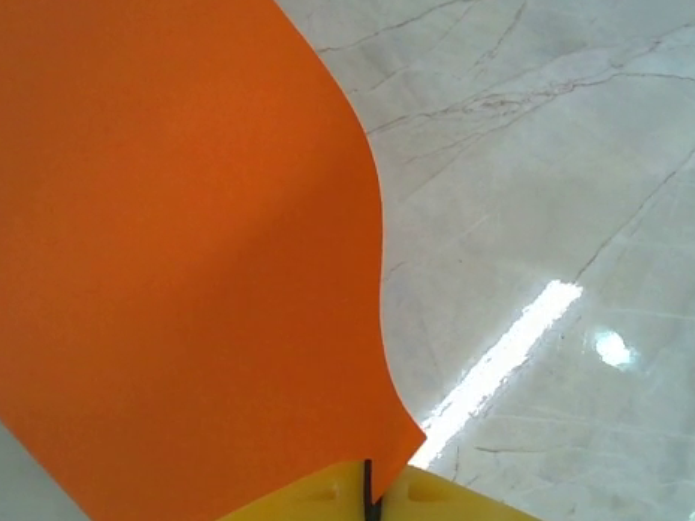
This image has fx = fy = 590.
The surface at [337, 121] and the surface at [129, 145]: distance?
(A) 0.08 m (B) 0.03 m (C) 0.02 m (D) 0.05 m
(D) 0.05 m
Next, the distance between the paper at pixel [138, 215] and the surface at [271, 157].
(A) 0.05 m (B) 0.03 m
(B) 0.03 m
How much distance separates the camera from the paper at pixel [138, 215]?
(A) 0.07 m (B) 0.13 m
(B) 0.13 m
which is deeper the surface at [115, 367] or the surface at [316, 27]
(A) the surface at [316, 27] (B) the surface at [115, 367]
(A) the surface at [316, 27]
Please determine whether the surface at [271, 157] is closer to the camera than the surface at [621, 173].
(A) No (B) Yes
(B) Yes
